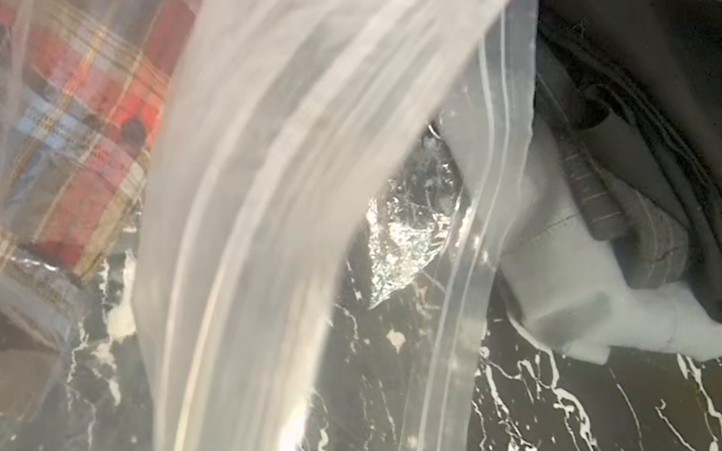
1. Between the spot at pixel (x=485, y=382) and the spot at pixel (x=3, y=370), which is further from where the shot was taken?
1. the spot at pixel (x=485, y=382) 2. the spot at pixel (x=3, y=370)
1. the spot at pixel (x=485, y=382)
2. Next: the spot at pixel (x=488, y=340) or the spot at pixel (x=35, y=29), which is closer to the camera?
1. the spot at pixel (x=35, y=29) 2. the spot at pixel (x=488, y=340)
1. the spot at pixel (x=35, y=29)
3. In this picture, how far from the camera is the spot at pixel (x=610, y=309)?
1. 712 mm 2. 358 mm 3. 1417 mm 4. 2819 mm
2. 358 mm
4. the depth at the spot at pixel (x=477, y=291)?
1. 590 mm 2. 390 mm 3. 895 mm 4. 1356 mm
2. 390 mm
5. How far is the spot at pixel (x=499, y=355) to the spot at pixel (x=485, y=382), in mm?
21 mm
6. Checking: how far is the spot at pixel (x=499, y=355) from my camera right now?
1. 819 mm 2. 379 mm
2. 379 mm
